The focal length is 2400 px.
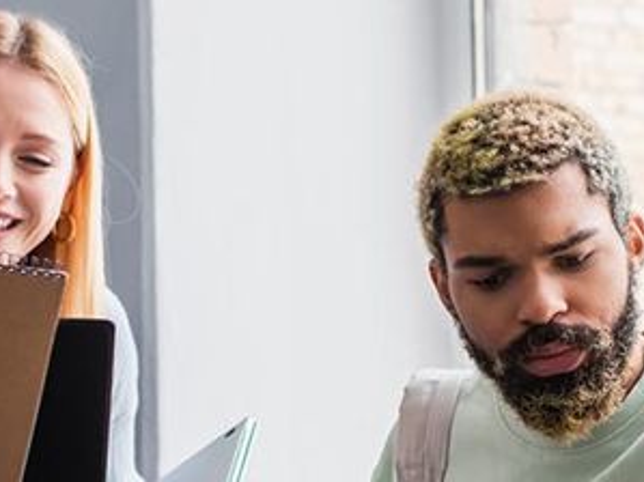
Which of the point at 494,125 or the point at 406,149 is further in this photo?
the point at 406,149

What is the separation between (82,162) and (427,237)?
0.66 meters

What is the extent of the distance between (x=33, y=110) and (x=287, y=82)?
63.5 inches

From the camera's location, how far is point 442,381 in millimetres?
3072

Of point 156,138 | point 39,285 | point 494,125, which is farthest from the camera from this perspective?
point 156,138

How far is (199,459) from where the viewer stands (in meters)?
2.79

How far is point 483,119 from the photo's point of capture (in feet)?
9.46

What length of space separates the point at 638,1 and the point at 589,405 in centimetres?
189

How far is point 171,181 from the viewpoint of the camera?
4.68 meters

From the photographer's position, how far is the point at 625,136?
4.45 metres

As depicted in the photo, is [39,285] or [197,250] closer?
[39,285]

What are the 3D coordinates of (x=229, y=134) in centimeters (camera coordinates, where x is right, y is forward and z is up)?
(-18, 477, 21)

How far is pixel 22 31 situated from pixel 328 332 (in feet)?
5.55

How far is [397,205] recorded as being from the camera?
5077mm

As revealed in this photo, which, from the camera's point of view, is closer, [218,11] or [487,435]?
[487,435]

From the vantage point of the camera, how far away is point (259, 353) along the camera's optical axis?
15.9ft

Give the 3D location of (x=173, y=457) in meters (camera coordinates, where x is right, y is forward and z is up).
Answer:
(-0.29, 4.71, -0.42)

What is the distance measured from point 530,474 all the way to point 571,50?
2.04 meters

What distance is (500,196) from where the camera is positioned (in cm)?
276

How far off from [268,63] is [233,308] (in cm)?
50

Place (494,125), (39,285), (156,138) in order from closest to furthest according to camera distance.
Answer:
1. (39,285)
2. (494,125)
3. (156,138)

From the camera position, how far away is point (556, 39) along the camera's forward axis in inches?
188

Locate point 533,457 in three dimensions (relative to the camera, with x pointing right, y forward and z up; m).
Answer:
(0.25, 2.79, -0.25)
